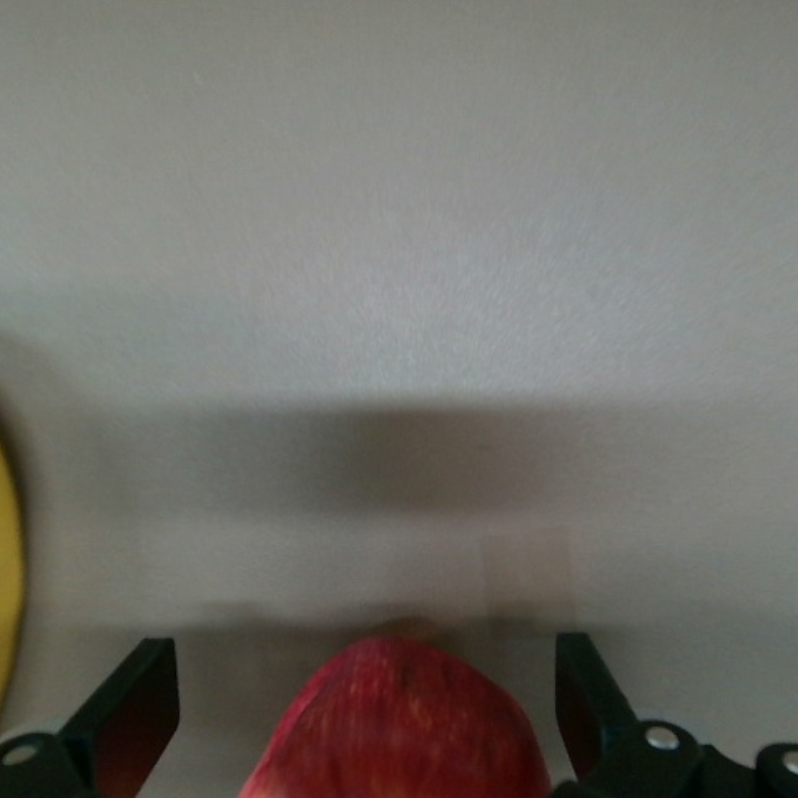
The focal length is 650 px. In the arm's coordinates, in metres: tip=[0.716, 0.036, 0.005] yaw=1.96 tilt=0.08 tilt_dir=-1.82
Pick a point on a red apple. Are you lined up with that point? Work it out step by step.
Red apple: pixel (396, 719)
Where the gripper would land: (370, 649)
Error right in the picture ≈ 0.009 m
Error up in the picture ≈ -0.002 m
Picture right, in the arm's axes = (cos(yaw), sin(yaw)) = (cos(1.96), sin(1.96)) = (-0.379, 0.925)
Picture up, in the arm's axes = (-sin(yaw), cos(yaw)) = (-0.925, -0.379)
Move = error right · picture right + error up · picture up = 0.009 · (-0.379, 0.925) + (-0.002) · (-0.925, -0.379) = (-0.002, 0.009) m
Goal = tip + move = (0.716, 0.036) + (-0.002, 0.009) = (0.714, 0.045) m
Distance to move = √((-0.002)² + 0.009²) = 0.009 m
Lined up (within 0.02 m)? 0.009 < 0.02, so yes
